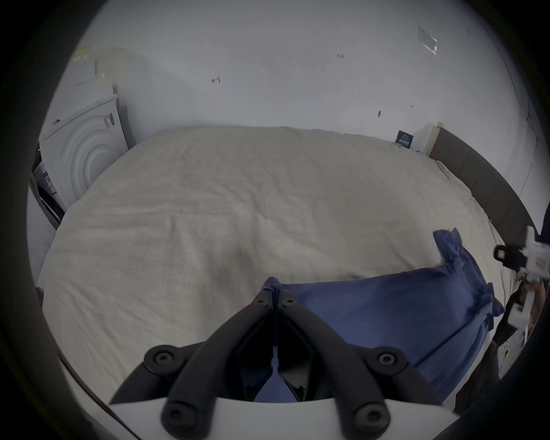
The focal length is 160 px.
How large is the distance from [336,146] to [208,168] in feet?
1.653

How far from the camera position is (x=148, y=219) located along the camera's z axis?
0.266 meters

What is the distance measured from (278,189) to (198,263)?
8.73 inches

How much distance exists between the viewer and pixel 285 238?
0.266 m

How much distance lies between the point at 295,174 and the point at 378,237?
249 mm

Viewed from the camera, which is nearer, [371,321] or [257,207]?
[371,321]

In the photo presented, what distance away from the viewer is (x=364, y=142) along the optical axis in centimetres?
72.1

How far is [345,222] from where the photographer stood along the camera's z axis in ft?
0.987

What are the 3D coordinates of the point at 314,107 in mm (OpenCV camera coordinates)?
(217, -632, 750)

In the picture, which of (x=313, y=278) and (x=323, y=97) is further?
(x=323, y=97)

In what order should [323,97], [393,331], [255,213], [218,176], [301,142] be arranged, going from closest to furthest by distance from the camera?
[393,331], [255,213], [218,176], [301,142], [323,97]

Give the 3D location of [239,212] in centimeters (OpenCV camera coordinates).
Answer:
(-6.6, -1.6, 29.7)

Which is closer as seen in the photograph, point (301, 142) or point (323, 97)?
point (301, 142)

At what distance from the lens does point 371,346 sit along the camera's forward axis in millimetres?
155

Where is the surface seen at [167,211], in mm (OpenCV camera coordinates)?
(-220, -18, 284)

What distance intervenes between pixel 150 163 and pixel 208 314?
0.522 meters

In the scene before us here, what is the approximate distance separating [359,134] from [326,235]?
93.4cm

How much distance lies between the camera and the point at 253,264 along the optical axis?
0.758ft

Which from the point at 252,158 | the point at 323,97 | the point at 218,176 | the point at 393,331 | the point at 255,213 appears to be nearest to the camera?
the point at 393,331

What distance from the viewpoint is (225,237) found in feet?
0.843

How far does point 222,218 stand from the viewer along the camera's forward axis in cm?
28.4

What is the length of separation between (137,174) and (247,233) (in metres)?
0.436

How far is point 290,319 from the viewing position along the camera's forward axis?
0.073 m
